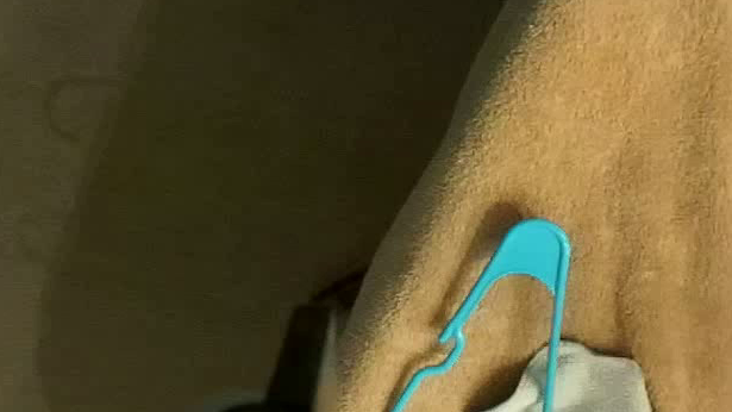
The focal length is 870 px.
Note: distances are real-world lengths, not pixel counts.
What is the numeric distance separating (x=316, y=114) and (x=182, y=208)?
244 millimetres

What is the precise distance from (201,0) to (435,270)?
2.391ft

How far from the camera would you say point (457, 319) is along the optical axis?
60.4 centimetres

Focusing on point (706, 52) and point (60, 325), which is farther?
point (60, 325)

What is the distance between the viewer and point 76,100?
1.25 metres

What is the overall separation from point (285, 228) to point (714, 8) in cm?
83.3

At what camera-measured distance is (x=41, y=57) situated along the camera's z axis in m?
1.24

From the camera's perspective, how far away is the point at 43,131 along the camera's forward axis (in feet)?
4.16

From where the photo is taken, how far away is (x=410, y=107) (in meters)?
1.23

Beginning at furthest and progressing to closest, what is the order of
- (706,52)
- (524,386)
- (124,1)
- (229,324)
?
(229,324) → (124,1) → (524,386) → (706,52)

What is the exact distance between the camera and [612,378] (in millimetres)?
616

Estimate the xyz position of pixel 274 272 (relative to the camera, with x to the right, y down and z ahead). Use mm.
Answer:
(-137, 100, 1315)

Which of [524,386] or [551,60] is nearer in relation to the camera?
[551,60]

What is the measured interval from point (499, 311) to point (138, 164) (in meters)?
0.80

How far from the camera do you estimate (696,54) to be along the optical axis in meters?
0.56

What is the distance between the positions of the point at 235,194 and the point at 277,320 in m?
0.21

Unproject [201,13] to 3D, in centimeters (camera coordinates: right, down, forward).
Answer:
(-22.2, -26.0, 120.6)

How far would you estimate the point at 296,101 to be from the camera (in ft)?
4.06

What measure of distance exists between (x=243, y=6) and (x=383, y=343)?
27.85 inches

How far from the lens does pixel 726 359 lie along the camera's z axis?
62.3 centimetres

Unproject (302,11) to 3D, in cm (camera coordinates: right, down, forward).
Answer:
(-8.5, -26.2, 119.8)

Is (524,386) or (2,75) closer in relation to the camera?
(524,386)

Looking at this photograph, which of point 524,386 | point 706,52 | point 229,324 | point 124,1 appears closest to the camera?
point 706,52
